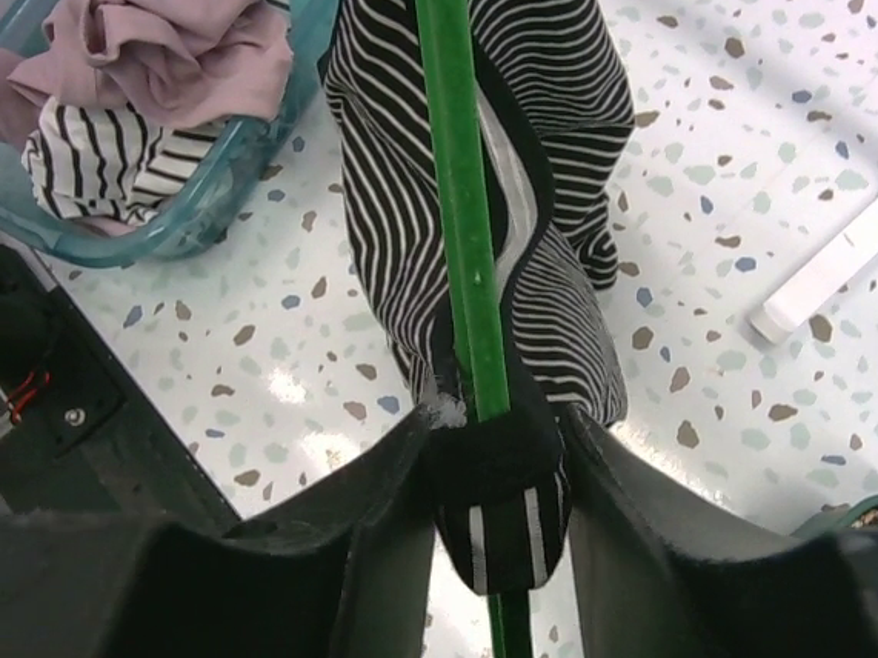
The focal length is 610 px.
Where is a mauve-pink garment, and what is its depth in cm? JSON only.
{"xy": [182, 42], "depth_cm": 44.7}
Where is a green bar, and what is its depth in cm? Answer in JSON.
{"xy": [463, 162], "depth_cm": 8.7}
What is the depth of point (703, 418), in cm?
43.5
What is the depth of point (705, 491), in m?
0.422
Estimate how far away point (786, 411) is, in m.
0.430
